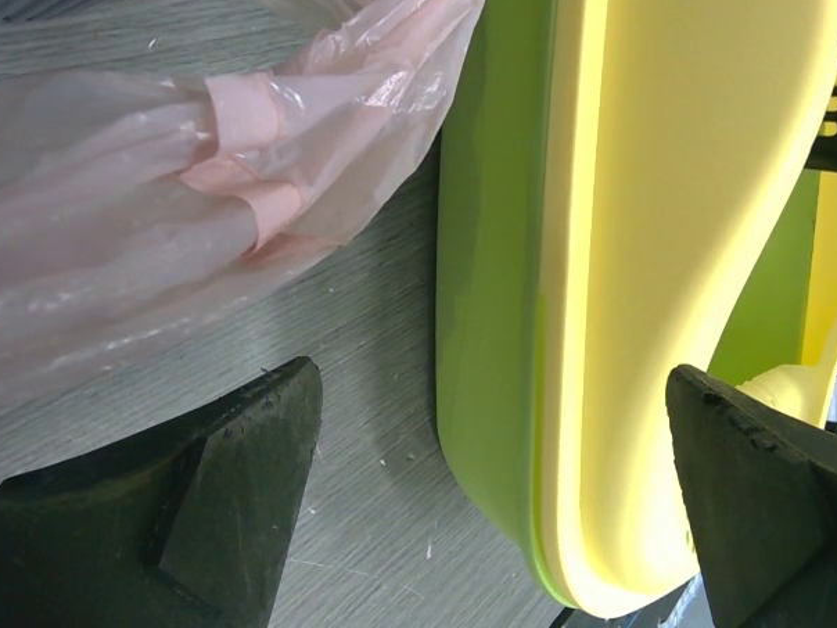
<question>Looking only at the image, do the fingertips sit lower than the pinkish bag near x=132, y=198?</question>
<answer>yes</answer>
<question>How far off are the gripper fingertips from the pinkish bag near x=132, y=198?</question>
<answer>0.105 m</answer>
